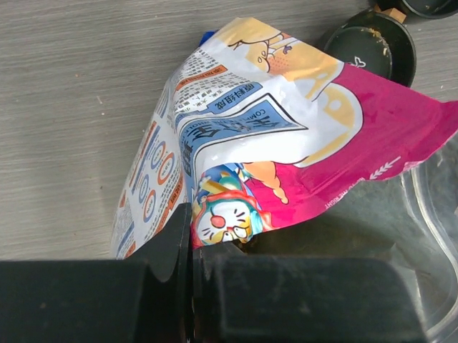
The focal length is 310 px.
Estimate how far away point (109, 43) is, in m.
0.380
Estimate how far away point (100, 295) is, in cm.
3.2
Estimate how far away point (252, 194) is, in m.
0.117
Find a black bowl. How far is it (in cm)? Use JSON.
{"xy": [369, 43], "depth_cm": 39.1}
